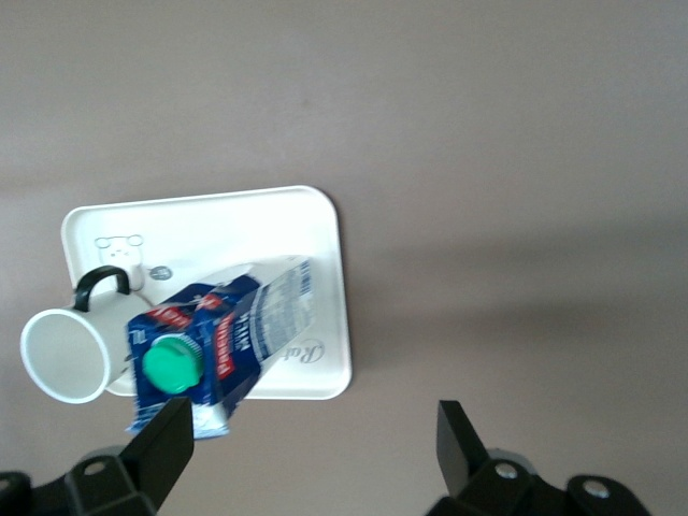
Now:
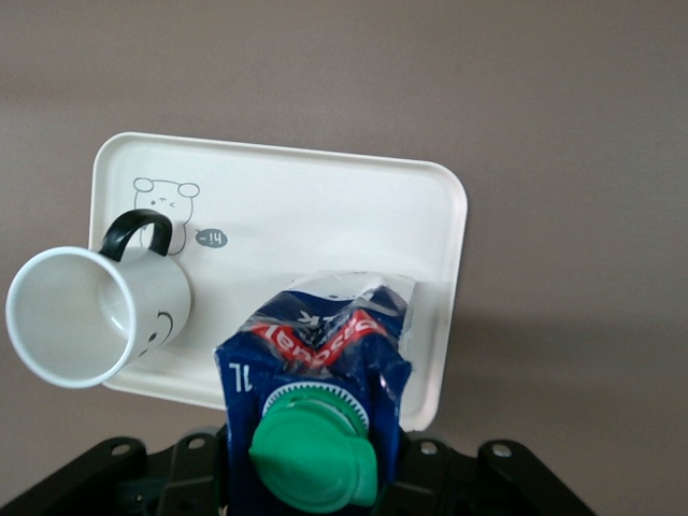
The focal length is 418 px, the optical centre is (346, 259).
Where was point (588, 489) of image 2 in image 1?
[482, 410]
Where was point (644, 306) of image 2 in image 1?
[494, 263]
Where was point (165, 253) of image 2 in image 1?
[128, 292]
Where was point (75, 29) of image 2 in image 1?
[21, 134]
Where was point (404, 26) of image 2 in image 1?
[258, 78]
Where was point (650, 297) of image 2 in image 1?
[497, 255]
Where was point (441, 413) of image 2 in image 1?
[359, 372]
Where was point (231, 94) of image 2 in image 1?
[145, 160]
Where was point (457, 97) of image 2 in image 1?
[311, 126]
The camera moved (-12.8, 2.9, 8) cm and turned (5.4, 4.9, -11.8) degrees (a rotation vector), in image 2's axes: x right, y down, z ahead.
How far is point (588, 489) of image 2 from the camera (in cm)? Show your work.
Match in image 1: (482, 410)
Lens distortion: small
Without the rotation = (482, 410) rotated by (-5.4, -4.9, 11.8) degrees = (410, 474)
Disparity in x = 410 - 588 = -178 px
Pixels from centre = 410 - 346 = 64 px
Depth = (focal length * move right - pixels from centre * move ahead) / disparity = (418 * (-12.8) - 64 * 8) / (-178) = (-5350.4 - 512) / (-178) = -5862.4 / (-178) = 32.9 cm
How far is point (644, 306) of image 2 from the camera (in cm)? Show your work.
Match in image 1: (494, 263)
Lens distortion: small
Without the rotation = (494, 263) rotated by (-5.4, -4.9, 11.8) degrees = (448, 328)
Disparity in x = 448 - 644 = -196 px
Pixels from centre = 448 - 346 = 102 px
Depth = (focal length * move right - pixels from centre * move ahead) / disparity = (418 * (-12.8) - 102 * 8) / (-196) = (-5350.4 - 816) / (-196) = -6166.4 / (-196) = 31.5 cm
